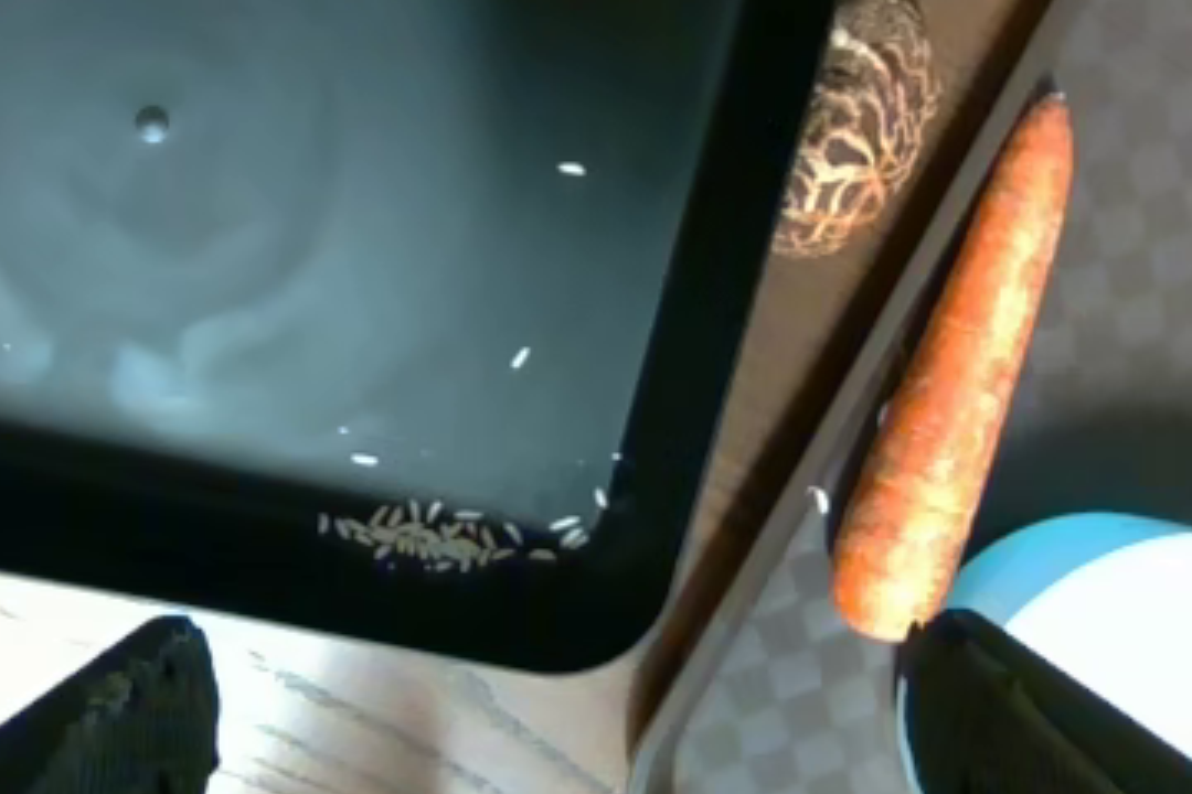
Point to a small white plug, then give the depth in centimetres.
There isn't a small white plug in this view.

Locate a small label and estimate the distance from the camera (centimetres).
I don't see any small label in this image.

